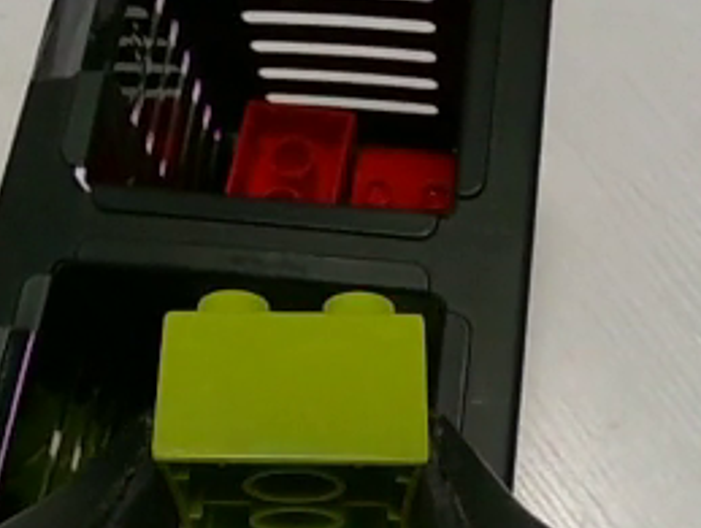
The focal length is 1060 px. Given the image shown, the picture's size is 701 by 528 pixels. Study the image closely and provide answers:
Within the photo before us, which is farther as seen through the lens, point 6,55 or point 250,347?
point 6,55

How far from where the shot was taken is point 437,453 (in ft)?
0.416

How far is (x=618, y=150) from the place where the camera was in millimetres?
351

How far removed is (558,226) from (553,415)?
63mm

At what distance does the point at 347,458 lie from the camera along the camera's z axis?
118mm

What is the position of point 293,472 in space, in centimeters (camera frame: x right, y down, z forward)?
(-0.7, 2.6, 13.0)

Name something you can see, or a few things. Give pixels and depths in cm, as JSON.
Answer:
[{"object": "lime-green brick", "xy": [288, 421], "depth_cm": 12.0}]

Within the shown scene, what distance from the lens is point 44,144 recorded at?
21.6 centimetres

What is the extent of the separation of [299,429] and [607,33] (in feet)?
0.934

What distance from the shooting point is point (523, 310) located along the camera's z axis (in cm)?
19.3

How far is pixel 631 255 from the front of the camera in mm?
336

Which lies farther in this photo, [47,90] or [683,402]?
[683,402]

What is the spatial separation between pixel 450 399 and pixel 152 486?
78mm

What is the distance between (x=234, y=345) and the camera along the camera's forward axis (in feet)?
0.410

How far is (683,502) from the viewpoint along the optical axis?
30.3 centimetres

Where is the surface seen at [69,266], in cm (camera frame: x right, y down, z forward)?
(-5.5, 0.1, 20.5)

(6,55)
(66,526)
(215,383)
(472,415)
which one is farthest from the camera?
(6,55)

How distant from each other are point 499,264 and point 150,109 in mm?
97
